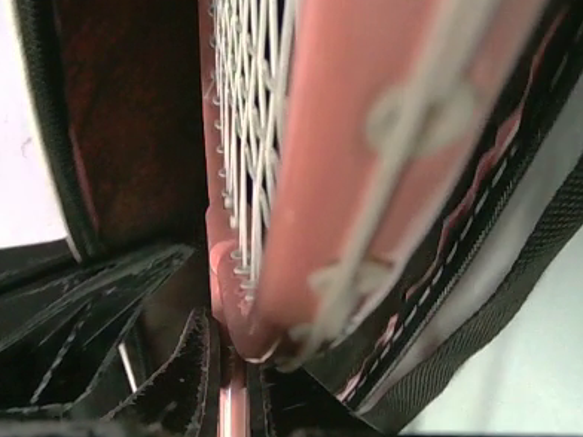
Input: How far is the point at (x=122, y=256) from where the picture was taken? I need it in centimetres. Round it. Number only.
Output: 19
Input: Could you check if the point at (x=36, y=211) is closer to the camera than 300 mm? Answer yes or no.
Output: no
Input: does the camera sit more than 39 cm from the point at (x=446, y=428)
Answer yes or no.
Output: no
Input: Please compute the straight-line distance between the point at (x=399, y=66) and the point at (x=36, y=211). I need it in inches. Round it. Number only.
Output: 29
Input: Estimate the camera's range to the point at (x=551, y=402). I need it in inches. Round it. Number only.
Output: 7
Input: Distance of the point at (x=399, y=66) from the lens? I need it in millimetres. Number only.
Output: 64
